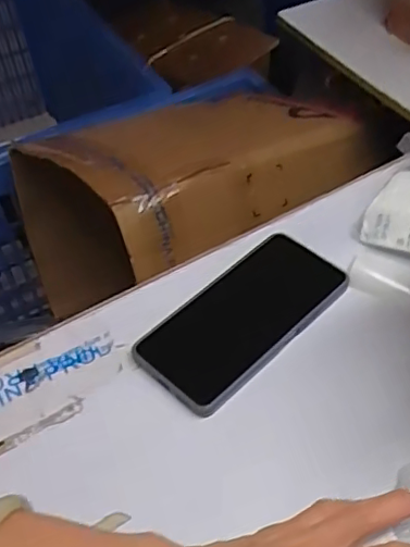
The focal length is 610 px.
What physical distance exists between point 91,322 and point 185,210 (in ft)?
1.056

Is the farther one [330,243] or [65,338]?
[330,243]

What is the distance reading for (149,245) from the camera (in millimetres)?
722

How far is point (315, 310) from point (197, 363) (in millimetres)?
99

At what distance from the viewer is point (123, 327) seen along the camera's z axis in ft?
1.512

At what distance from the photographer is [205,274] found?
1.578ft

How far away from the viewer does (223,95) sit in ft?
3.701

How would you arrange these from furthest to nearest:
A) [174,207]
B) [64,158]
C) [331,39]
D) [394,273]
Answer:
[331,39]
[64,158]
[174,207]
[394,273]

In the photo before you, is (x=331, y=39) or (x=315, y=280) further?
(x=331, y=39)

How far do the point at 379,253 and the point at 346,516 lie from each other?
24.3 cm

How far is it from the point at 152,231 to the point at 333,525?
470mm

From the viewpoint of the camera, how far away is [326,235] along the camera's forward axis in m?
0.513

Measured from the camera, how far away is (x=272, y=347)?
43.5 centimetres

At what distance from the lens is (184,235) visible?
0.776 m

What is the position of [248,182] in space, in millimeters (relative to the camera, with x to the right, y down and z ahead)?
(56, -113, 787)

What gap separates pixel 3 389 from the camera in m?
0.432

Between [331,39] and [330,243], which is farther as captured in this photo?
[331,39]

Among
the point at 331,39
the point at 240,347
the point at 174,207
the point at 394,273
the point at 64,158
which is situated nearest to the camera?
the point at 240,347

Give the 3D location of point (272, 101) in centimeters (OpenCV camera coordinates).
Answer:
(10.6, -26.2, 96.9)

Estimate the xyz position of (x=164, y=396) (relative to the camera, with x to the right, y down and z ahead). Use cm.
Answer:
(-2.7, 8.6, 42.3)

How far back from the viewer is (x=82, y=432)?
1.361 feet

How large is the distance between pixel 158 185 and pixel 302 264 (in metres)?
0.306

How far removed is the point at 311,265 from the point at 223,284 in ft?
0.233
